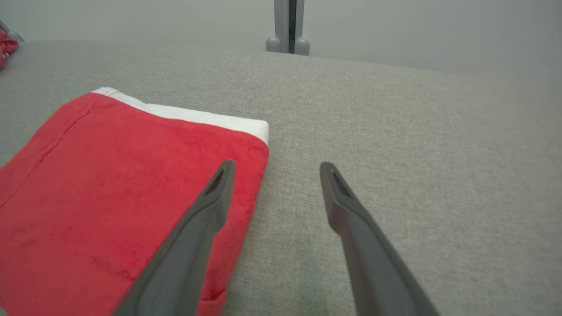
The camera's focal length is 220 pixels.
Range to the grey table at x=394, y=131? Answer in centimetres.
20.6
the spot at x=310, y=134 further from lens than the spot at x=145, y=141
Yes.
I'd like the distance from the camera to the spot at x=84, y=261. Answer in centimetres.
11.9
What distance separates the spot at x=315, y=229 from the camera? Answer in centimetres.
15.2
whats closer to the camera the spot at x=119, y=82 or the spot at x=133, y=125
spot at x=133, y=125
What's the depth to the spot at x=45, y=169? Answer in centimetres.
13.4
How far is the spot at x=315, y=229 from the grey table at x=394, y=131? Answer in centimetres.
12.6
